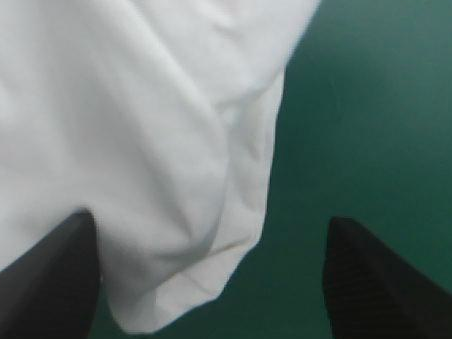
Give the distance from the end effector fingertips to the fabric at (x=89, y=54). (Unit: meters) Answer in JSON.
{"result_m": 0.060}
